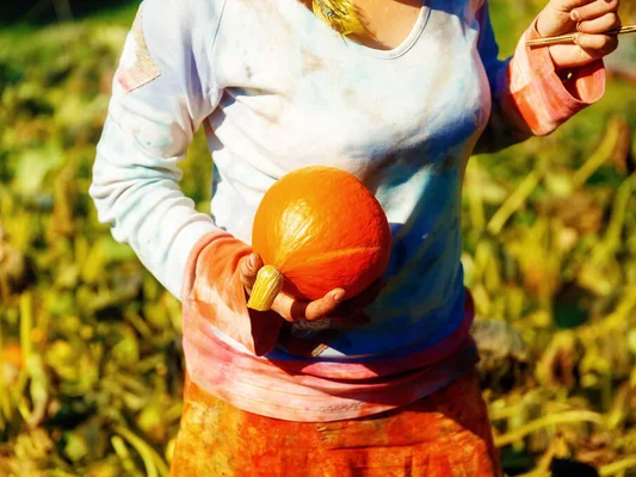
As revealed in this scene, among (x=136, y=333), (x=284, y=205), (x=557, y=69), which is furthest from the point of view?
(x=136, y=333)

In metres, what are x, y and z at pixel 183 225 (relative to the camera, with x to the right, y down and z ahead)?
(-0.17, -0.02, 1.27)

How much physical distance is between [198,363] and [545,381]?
1234 millimetres

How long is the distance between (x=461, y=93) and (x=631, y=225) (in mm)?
1872

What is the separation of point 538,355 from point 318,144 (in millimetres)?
1424

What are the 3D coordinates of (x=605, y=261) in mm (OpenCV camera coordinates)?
(794, 64, 2773)

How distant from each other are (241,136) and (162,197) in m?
0.13

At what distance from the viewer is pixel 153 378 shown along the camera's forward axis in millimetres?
2382

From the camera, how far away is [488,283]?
2672mm

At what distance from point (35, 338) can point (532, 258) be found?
1.30 meters

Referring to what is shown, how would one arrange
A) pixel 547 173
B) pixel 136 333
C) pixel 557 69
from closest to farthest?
pixel 557 69
pixel 136 333
pixel 547 173

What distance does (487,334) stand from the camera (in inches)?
87.9

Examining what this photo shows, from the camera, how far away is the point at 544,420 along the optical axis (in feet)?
6.99

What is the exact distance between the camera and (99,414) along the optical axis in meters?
2.13

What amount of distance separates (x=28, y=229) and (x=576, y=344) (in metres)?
1.49

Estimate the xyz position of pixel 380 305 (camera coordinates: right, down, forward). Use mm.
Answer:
(80, 87, 1297)

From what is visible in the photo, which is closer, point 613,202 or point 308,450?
point 308,450

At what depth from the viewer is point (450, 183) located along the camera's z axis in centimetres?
131

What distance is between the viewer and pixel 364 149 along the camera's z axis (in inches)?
47.5

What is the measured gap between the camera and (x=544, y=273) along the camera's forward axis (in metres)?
2.62

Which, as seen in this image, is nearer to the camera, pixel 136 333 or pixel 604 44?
pixel 604 44

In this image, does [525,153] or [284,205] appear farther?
[525,153]

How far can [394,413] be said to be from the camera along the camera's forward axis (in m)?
1.36
